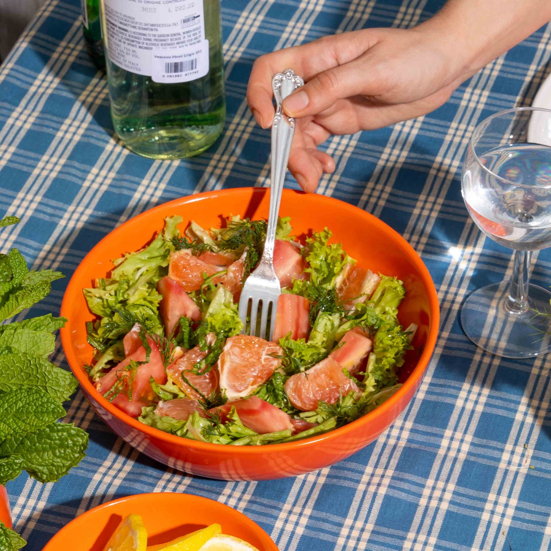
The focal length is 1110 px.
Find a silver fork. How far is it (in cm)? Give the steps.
Location: (265, 273)
Edge pixels: (257, 335), (289, 69)
Size in pixels = sqrt((289 - 257)^2 + (335 - 69)^2) = 268 px
Real size ≈ 16.7 cm
Depth = focal length * real size / size in pixels = 1110 * 16.7 / 268 = 69.2 cm
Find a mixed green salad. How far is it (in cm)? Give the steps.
Location: (230, 367)
Edge pixels: (89, 329), (408, 342)
Size in pixels = sqrt((408 - 89)^2 + (342 - 329)^2) = 319 px
Real size ≈ 19.0 cm
Depth = focal length * real size / size in pixels = 1110 * 19.0 / 319 = 66.1 cm
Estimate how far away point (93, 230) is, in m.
0.794
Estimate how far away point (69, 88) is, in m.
0.893
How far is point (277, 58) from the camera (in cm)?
78.3
